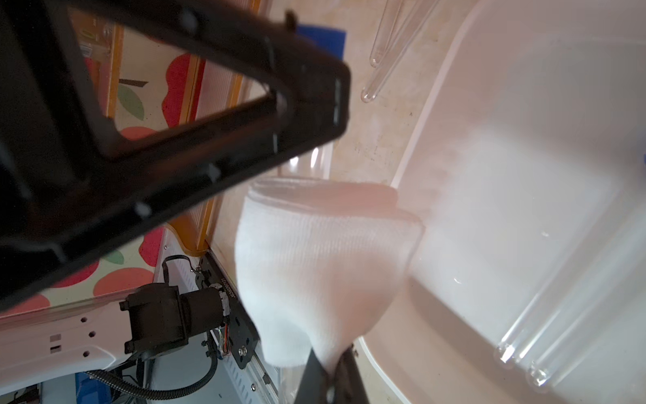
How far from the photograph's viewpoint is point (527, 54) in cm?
17.8

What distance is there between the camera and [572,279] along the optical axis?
163 mm

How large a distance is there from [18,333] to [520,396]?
46.1 centimetres

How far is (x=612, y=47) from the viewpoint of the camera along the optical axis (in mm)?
152

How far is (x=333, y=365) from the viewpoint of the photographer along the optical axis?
0.080 meters

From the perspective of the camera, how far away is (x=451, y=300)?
8.34 inches

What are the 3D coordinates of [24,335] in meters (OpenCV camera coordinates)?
(-0.310, 0.130, 0.288)

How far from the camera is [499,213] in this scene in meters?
0.189

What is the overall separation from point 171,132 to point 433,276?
0.703 ft

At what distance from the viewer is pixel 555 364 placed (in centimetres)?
16.9

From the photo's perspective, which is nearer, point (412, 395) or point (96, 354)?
point (412, 395)

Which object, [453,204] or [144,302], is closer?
[453,204]

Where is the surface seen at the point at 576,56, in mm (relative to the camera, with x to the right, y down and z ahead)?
(154, -82, 162)

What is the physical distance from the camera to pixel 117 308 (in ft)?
1.129

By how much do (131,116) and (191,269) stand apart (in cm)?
29.6

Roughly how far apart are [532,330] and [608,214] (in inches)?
3.17

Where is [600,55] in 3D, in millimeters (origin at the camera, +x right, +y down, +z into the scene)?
(161, -79, 156)

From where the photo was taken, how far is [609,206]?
0.501 feet

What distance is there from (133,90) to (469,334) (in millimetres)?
623

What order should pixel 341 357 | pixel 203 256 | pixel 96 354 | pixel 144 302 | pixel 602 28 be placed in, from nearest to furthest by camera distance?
pixel 341 357 < pixel 602 28 < pixel 96 354 < pixel 144 302 < pixel 203 256

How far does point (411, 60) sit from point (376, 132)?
0.063m

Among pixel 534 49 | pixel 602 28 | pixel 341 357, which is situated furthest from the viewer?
pixel 534 49

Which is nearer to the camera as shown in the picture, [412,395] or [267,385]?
[412,395]
